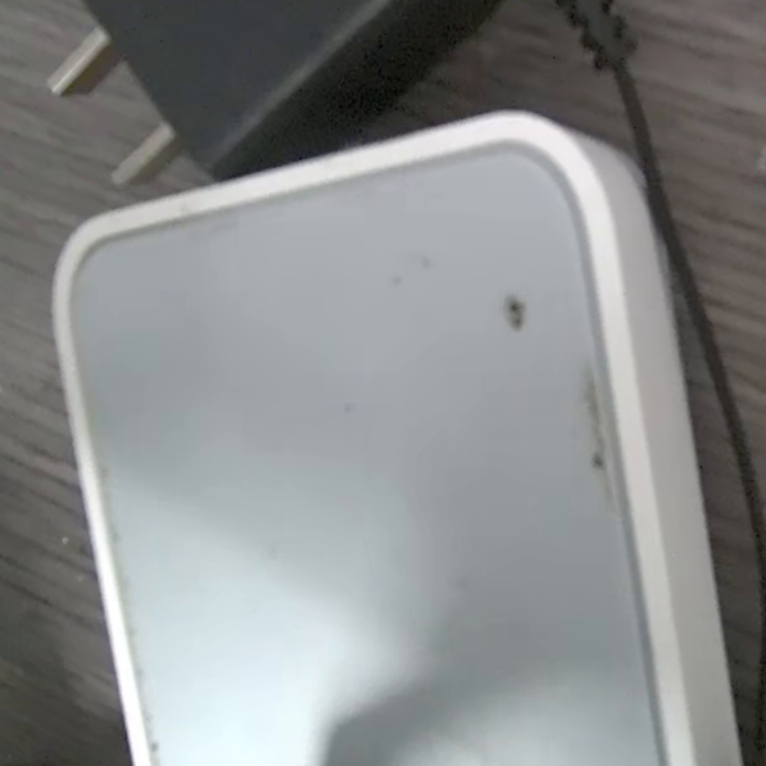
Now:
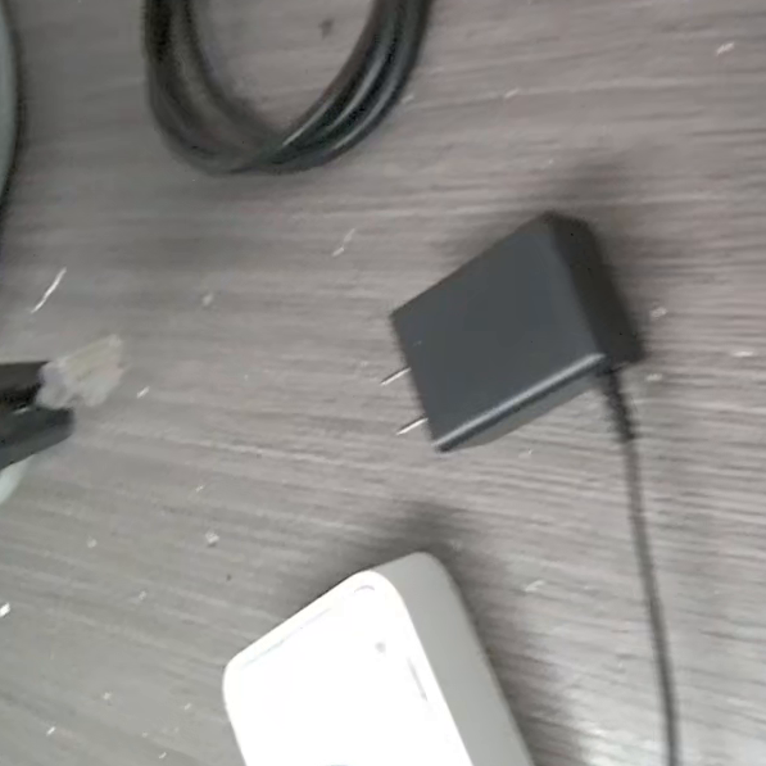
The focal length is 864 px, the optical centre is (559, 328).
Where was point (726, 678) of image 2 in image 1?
hidden
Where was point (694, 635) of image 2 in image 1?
hidden
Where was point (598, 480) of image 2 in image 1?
hidden
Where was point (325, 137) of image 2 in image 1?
out of view
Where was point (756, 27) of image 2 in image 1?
out of view
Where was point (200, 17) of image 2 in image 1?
out of view
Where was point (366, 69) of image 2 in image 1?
out of view
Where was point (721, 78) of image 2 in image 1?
out of view
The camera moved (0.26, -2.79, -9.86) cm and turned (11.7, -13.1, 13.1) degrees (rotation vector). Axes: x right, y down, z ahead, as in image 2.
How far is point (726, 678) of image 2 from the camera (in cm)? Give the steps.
In image 1: hidden, so can't triangulate
Depth by eye ~ 19.4 cm
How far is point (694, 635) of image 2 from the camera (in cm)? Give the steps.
In image 1: hidden, so can't triangulate
Depth by eye ~ 19.8 cm
